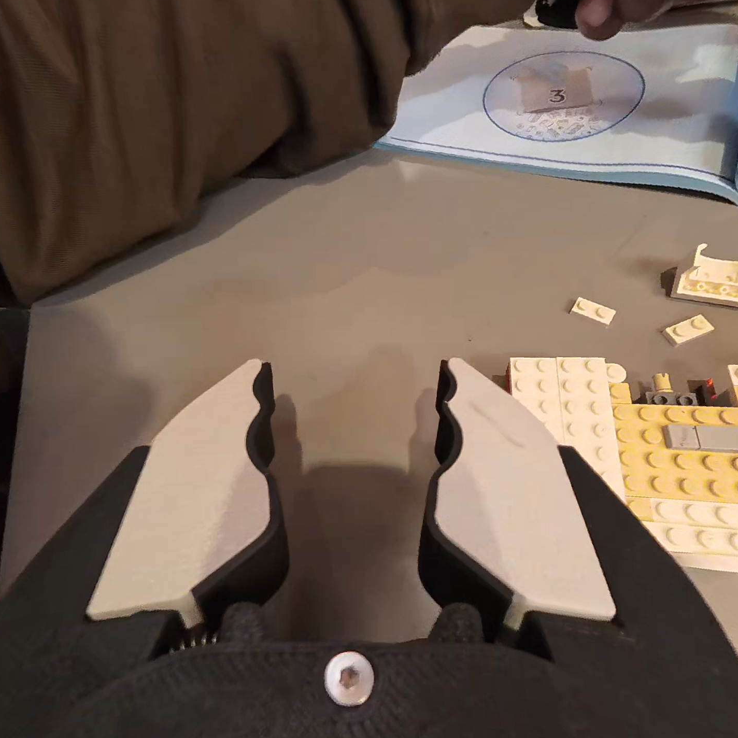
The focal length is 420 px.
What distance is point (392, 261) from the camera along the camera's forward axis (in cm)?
21.8

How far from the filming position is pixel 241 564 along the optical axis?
0.214ft

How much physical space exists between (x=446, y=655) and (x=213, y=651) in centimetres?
2.9

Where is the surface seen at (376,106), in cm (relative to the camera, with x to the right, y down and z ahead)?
(0.4, -13.7, 22.8)

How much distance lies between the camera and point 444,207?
231mm

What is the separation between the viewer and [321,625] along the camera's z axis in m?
0.143

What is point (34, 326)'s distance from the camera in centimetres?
23.4

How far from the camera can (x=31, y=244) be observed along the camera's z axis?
212mm

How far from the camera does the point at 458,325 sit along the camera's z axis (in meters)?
0.195

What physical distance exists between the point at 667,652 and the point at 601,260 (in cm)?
18.3

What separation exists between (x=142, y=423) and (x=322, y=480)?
9.3 centimetres

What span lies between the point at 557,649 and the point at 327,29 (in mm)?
238

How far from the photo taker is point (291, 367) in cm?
19.6

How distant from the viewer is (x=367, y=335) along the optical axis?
19.9cm

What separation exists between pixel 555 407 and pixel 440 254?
104mm

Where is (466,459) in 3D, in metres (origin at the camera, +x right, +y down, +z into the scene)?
(0.020, 0.019, 0.087)

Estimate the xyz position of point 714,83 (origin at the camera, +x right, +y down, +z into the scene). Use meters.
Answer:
(0.181, -0.148, 0.232)
